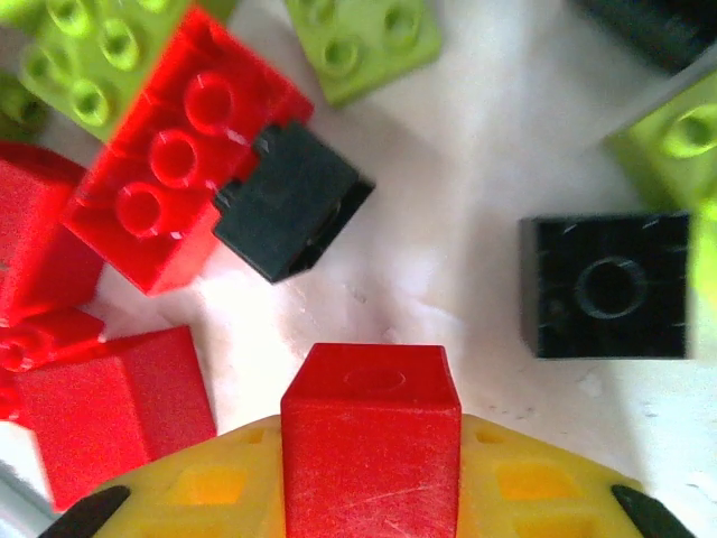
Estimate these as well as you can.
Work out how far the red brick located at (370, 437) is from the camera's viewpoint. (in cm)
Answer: Around 7.5 cm
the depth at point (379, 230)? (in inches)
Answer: Around 4.9 in
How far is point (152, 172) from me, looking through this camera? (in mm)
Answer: Around 117 mm
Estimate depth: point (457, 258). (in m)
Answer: Around 0.121 m
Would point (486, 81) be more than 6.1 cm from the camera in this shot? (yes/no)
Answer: Yes
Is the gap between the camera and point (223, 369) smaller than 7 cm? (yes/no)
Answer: No
